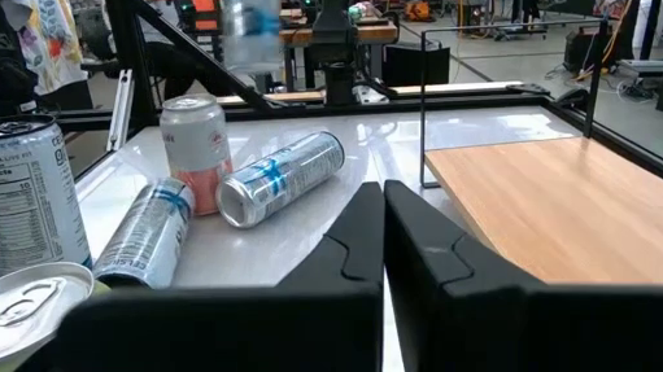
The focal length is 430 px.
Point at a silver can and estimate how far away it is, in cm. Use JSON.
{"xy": [138, 261], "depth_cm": 30.5}
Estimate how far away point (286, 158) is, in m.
0.459
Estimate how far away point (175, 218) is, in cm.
37.6
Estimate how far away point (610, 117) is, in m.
2.771
